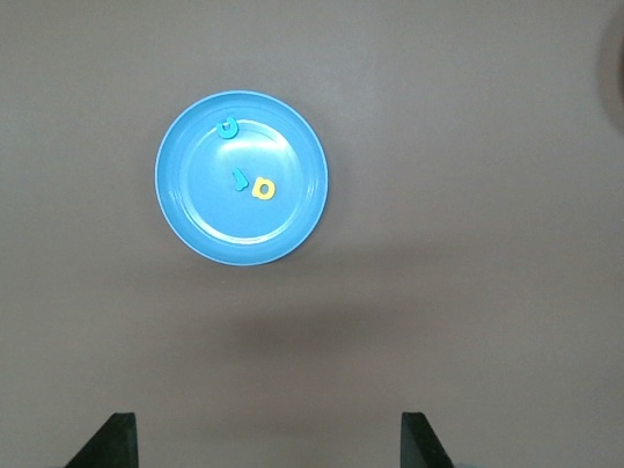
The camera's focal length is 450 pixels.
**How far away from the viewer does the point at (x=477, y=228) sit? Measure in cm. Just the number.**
55.3

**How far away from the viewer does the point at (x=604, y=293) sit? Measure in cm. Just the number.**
56.9

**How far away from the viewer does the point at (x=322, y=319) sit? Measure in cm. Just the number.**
56.5

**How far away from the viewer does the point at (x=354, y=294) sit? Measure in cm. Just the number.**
56.1

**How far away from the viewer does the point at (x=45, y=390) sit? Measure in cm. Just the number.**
57.0

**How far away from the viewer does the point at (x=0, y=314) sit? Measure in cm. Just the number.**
55.4

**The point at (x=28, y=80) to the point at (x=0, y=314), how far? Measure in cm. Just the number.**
29.2

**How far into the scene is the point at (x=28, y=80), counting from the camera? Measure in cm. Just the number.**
51.5

